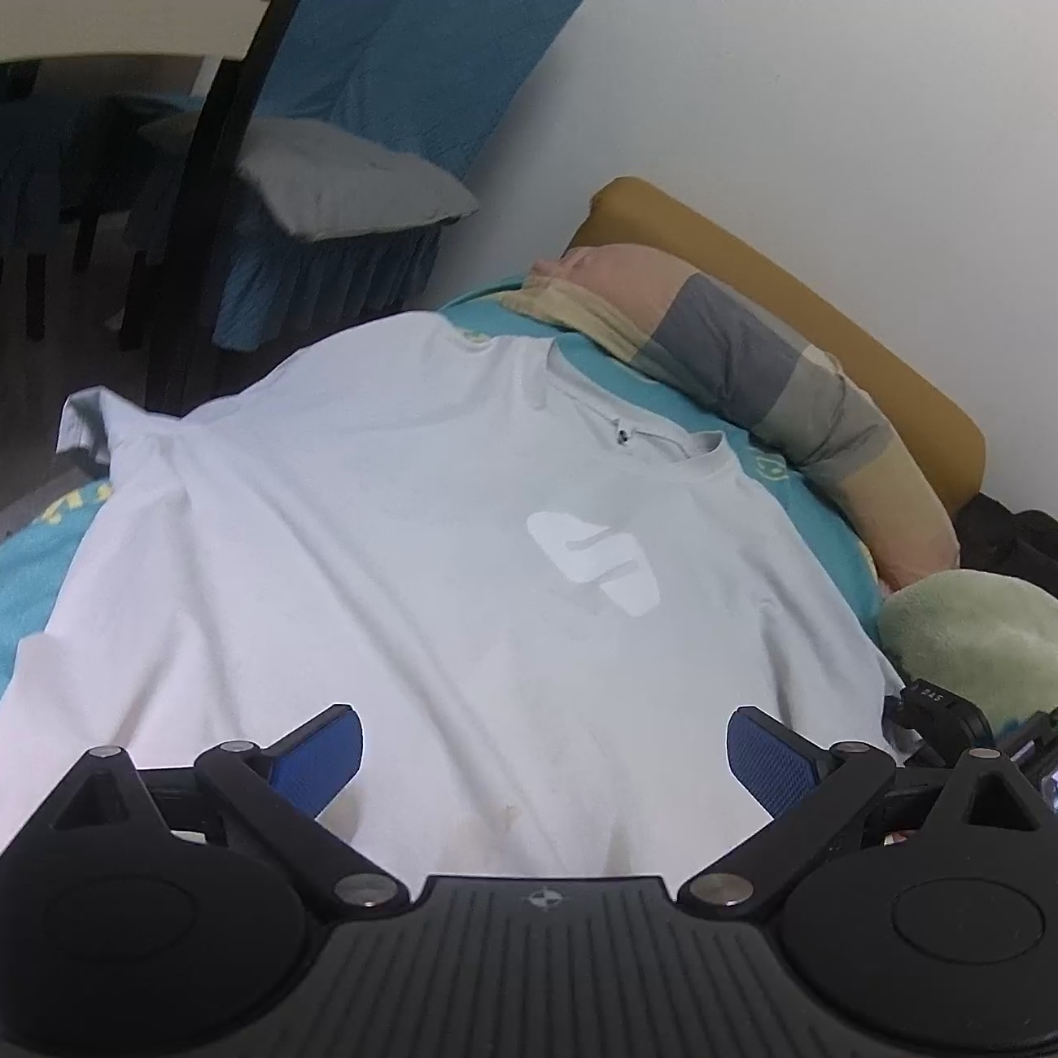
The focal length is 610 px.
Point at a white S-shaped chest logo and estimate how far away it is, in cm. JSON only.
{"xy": [596, 562], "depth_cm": 34.4}
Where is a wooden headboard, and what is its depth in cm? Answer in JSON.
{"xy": [850, 326], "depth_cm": 87.2}
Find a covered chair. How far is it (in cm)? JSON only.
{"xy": [321, 282], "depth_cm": 74.8}
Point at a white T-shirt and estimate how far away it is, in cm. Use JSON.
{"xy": [460, 554], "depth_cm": 29.7}
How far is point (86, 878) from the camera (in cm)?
4.8
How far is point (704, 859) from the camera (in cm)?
23.7
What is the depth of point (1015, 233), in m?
0.709
